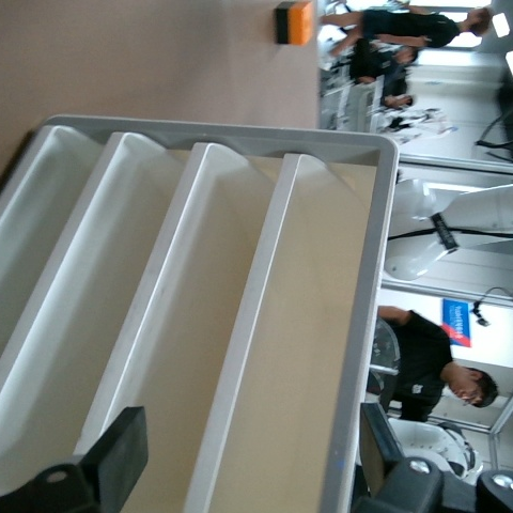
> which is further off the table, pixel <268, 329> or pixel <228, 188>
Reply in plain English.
Pixel <268, 329> is higher.
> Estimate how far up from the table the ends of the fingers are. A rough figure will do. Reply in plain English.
I'd estimate 25 centimetres.
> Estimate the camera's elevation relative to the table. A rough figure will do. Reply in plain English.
It's 29 centimetres up.
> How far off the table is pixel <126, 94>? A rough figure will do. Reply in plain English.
It's 0 centimetres up.
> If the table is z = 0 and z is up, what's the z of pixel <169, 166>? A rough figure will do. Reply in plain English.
It's 12 centimetres up.
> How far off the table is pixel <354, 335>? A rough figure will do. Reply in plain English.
It's 28 centimetres up.
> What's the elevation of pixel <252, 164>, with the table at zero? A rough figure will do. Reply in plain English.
Its height is 19 centimetres.
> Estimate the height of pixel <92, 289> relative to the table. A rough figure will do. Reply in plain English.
It's 9 centimetres up.
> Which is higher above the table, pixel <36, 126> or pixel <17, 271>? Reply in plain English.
It's pixel <17, 271>.
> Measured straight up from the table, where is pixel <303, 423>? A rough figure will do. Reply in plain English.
Its height is 26 centimetres.
